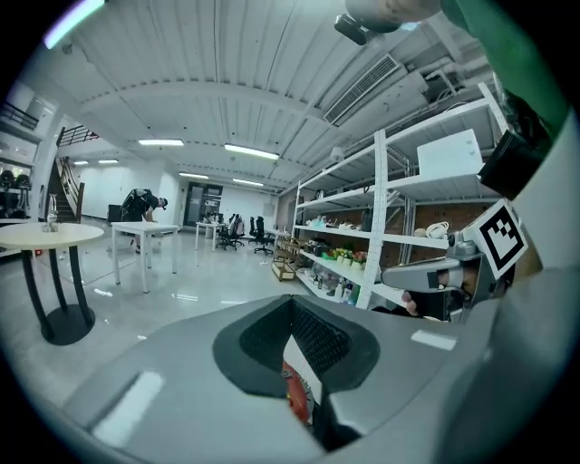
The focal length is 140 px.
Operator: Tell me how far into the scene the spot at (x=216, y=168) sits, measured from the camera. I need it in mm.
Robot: Its depth is about 4622 millimeters.
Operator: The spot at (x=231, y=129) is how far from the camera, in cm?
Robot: Depth: 241.8 centimeters.
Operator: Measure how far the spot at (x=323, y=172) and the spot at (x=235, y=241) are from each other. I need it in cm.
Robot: Close to 410.3 centimeters.
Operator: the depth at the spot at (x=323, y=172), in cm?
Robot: It's about 194.2 centimeters away.
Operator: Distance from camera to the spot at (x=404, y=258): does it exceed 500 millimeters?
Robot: yes
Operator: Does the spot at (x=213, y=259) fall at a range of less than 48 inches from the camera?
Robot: no
